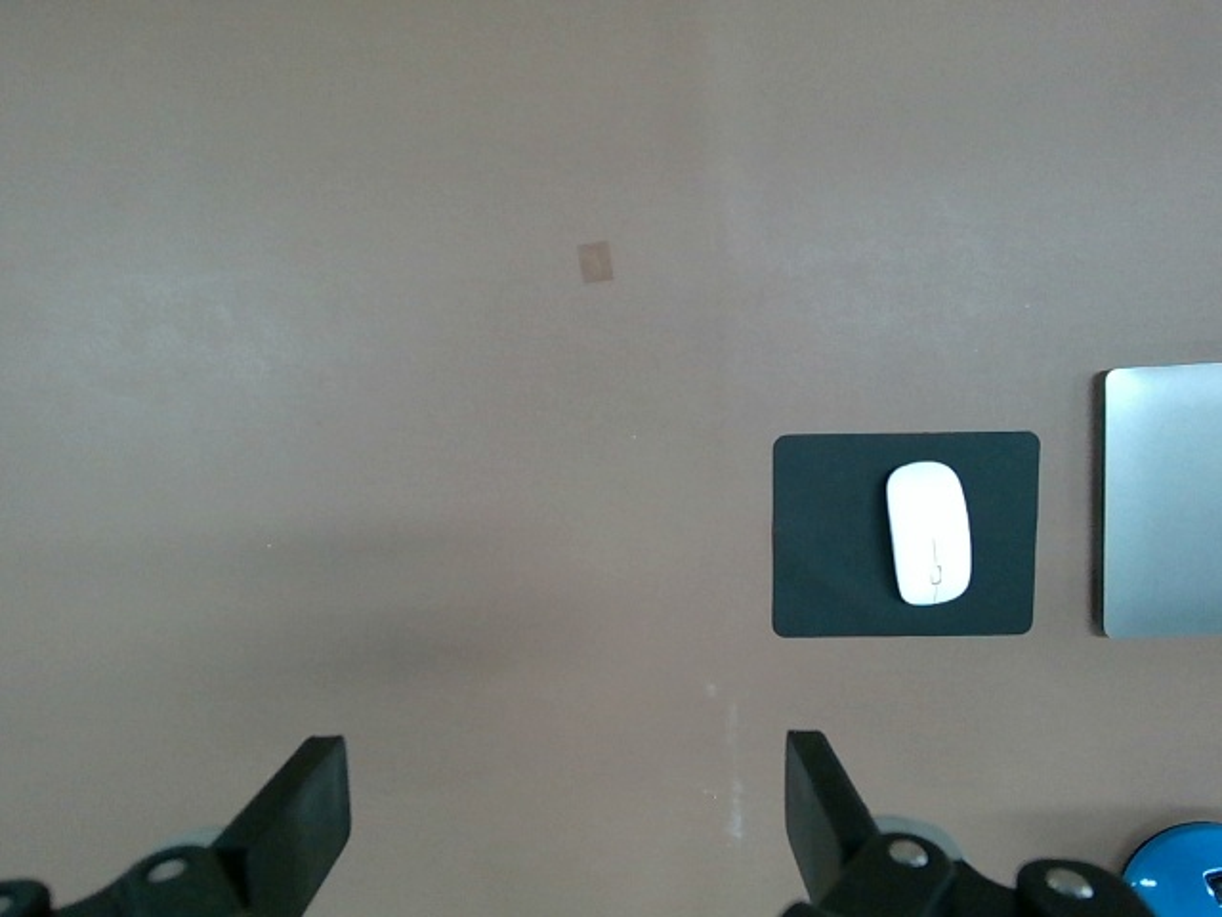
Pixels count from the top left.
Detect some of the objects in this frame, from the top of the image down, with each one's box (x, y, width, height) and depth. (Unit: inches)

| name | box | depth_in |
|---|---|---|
| silver laptop | [1102, 363, 120, 275] | 22.4 |
| dark mouse pad | [773, 432, 266, 206] | 23.1 |
| white computer mouse | [886, 460, 86, 146] | 22.0 |

